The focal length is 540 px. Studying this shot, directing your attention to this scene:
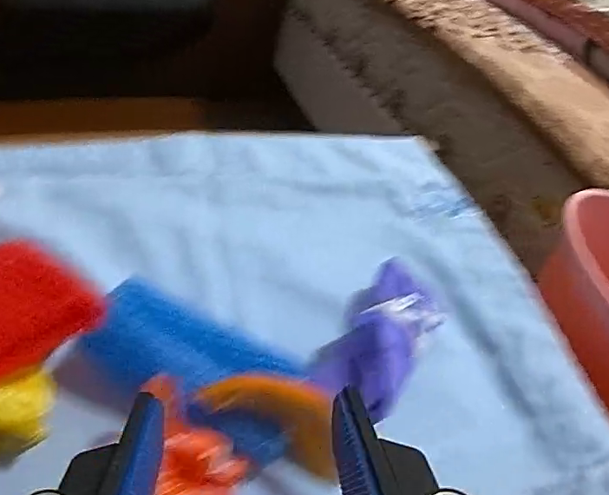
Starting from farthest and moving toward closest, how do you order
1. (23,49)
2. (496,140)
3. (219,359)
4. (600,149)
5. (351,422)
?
1. (23,49)
2. (496,140)
3. (600,149)
4. (219,359)
5. (351,422)

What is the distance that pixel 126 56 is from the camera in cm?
123.6

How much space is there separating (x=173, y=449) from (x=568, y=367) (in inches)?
8.56

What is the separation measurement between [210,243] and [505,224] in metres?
0.520

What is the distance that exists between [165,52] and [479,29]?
80.7 centimetres

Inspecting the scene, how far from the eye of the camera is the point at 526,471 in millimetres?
219

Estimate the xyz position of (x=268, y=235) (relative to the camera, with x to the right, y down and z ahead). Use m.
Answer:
(-0.020, -0.007, 0.299)

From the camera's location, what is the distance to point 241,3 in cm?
125.2

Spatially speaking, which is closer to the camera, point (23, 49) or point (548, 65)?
point (548, 65)

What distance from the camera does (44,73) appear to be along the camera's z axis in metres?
1.192

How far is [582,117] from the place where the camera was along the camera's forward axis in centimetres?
59.5

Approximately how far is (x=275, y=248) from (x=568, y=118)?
1.589 feet

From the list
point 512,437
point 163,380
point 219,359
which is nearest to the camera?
point 163,380

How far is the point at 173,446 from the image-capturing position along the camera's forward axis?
0.156 metres

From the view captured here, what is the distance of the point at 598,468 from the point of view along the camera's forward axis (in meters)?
0.220

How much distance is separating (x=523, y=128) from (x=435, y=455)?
1.763ft

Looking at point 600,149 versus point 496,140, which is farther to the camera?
point 496,140

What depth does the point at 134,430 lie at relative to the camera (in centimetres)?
9.8

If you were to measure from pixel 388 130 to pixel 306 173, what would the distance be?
0.642 m

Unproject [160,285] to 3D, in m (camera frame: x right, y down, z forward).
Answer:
(-0.070, 0.018, 0.254)

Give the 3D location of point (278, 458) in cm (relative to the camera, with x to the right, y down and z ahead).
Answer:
(-0.9, 8.2, 19.8)

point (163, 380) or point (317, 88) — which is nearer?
point (163, 380)

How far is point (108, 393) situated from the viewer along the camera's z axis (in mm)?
203
